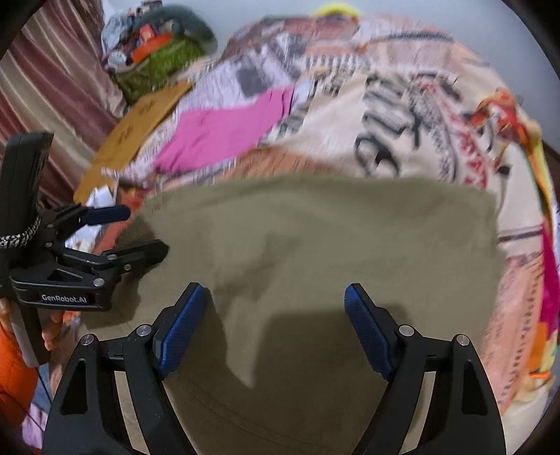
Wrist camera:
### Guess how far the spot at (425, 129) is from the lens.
Approximately 0.165m

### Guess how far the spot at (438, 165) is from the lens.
Approximately 0.154m

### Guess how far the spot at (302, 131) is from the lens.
Approximately 0.209m

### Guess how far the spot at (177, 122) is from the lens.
Approximately 0.390m

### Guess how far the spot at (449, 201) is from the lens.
Approximately 0.137m

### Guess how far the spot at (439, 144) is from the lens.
Approximately 0.158m

